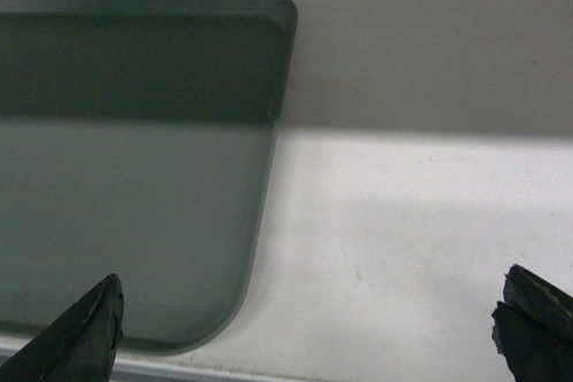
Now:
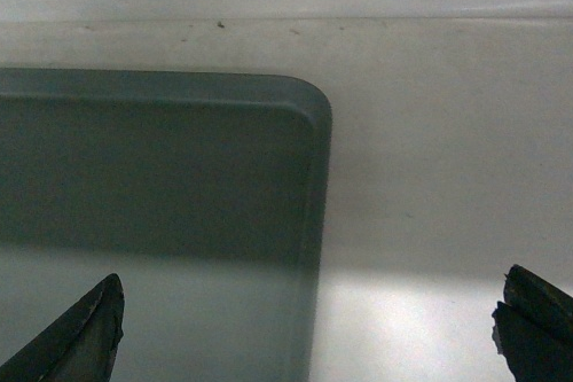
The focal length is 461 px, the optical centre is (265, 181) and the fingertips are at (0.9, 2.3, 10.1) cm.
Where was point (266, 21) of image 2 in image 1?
out of view
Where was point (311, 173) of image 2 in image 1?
[277, 63]
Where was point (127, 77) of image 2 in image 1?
out of view
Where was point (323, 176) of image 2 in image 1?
[287, 62]
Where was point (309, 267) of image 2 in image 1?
[271, 126]
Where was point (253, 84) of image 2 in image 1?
out of view
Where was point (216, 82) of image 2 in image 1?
out of view
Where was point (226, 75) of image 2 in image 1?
out of view
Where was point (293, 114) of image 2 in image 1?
[266, 20]
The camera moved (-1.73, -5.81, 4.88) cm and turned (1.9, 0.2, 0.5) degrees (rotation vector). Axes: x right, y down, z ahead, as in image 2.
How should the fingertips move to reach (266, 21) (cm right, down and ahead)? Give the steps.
In image 1: out of view, so can't triangulate
Estimated depth ≈ 33.0 cm
Right of the camera = (x - centre x) · depth / focal length = (266 - 265) · 33.0 / 461 = 0.1 cm
Down from the camera = (y - centre y) · depth / focal length = (21 - 181) · 33.0 / 461 = -11.5 cm
Offset = (right, down, depth) - fingertips = (0.1, -11.5, 33.0) - (0.9, 2.3, 10.1) = (-0.8, -13.8, 22.9) cm
Between the fingers? no
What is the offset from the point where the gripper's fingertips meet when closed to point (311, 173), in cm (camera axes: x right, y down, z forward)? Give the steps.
In image 1: (277, 63)
Lens distortion: small
Without the rotation = (277, 63) rotated by (-1.9, -0.2, -0.5) degrees = (274, 79)
Disparity in y = 79 - 173 = -94 px
Pixels from centre = 79 - 181 = -102 px
Depth = (focal length · move down - pixels from centre · move ahead) / disparity = (461 · (-5.81) - (-102) · 4.88) / (-94) = (-2678.41 - (-497.76)) / (-94) = -2180.65 / (-94) = 23.2 cm
Right of the camera = (x - centre x) · depth / focal length = (311 - 265) · 23.2 / 461 = 2.3 cm
Down from the camera = (y - centre y) · depth / focal length = (173 - 181) · 23.2 / 461 = -0.4 cm
Offset = (right, down, depth) - fingertips = (2.3, -0.4, 23.2) - (0.9, 2.3, 10.1) = (1.4, -2.7, 13.1) cm
Between the fingers? no
